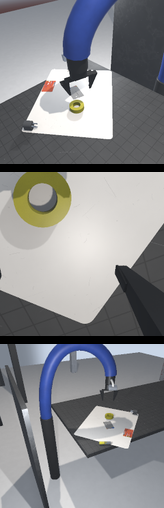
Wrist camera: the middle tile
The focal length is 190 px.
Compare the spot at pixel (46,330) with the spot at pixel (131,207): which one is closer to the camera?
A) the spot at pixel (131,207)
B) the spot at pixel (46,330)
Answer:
A) the spot at pixel (131,207)
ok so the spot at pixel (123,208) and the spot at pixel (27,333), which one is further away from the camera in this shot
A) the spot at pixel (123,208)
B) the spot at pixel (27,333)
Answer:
B) the spot at pixel (27,333)
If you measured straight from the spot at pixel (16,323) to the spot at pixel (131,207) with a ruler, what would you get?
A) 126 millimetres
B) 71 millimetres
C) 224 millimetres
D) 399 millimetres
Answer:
C) 224 millimetres
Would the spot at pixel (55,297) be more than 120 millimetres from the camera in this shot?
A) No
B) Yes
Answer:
B) Yes
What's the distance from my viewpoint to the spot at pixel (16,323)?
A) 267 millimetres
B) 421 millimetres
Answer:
A) 267 millimetres
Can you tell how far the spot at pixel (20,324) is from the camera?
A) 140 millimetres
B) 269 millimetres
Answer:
B) 269 millimetres
